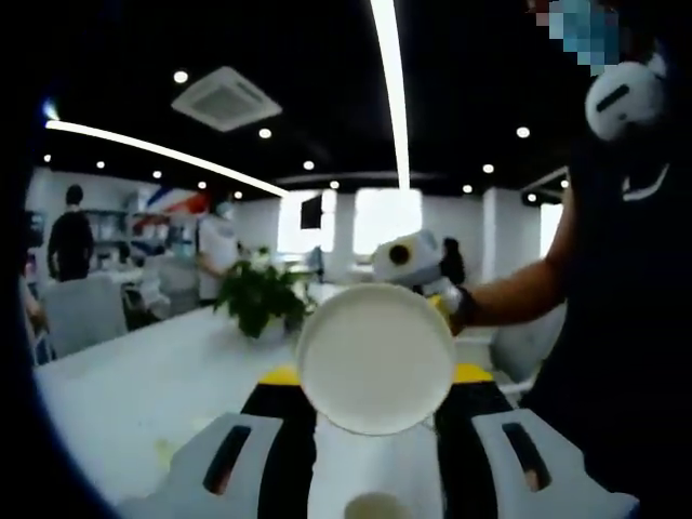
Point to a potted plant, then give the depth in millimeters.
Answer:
(257, 297), 675 millimeters

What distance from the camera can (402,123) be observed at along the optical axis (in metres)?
2.171

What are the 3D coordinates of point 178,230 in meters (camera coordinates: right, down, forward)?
(-3.905, -0.725, 3.516)

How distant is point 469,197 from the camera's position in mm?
4994

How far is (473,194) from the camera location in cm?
496.8

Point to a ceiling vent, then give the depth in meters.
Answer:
[225, 100], 1.408 meters

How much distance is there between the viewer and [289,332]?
889 millimetres

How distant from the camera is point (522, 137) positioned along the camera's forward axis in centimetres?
240.9

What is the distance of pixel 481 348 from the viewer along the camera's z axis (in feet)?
3.957

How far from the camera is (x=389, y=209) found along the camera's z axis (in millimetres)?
5412

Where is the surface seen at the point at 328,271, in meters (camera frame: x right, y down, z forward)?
(-1.011, 0.148, 5.751)

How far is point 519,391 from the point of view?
2.389ft

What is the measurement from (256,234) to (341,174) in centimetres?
297.8

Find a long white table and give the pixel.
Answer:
[140,377]

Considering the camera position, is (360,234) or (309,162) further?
(360,234)

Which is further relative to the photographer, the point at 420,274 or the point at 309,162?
the point at 309,162

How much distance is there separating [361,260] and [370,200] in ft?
4.833

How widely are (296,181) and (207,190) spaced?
2.564m

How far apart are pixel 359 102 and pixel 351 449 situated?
10.094 feet

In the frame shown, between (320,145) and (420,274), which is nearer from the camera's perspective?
(420,274)
